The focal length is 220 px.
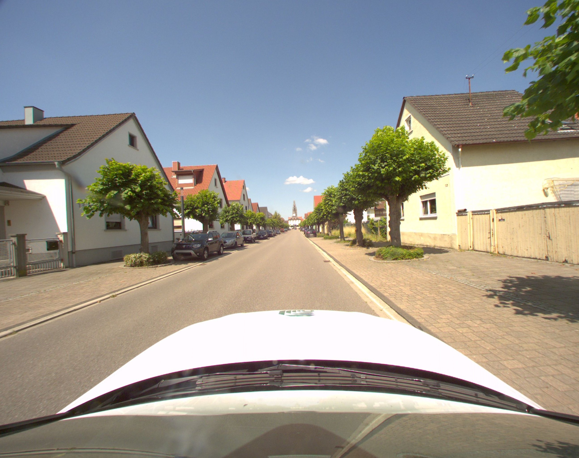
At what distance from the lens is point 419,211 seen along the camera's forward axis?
1311 cm

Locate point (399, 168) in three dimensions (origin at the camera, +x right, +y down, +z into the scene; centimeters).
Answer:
(368, -203, 753)

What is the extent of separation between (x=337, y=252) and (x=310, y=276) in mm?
6443

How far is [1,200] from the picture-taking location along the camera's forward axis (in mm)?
9340

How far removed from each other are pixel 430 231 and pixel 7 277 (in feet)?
64.1

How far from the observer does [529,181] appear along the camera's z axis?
33.1 ft

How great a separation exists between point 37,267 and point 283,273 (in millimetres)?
12036

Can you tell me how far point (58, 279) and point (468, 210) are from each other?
16626mm

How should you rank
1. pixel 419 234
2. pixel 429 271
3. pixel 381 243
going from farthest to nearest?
pixel 381 243 > pixel 419 234 > pixel 429 271

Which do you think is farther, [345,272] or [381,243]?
[381,243]

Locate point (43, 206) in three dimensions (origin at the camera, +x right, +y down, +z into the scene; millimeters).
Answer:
(-11805, -966, 10230)

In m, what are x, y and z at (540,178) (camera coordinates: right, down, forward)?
(11.52, -2.26, 10.09)

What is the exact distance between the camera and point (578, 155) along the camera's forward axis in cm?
1004

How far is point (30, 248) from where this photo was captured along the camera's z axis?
8831mm

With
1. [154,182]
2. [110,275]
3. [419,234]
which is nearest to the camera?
[110,275]

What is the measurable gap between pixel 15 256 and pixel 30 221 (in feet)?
9.43

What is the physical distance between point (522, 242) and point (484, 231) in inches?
58.6

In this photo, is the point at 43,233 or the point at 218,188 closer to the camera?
the point at 43,233

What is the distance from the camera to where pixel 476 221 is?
9.18 metres

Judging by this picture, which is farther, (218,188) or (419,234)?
(218,188)

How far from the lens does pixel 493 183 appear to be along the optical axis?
10.1m

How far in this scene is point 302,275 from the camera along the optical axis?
283 inches

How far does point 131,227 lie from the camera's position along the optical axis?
14.1m
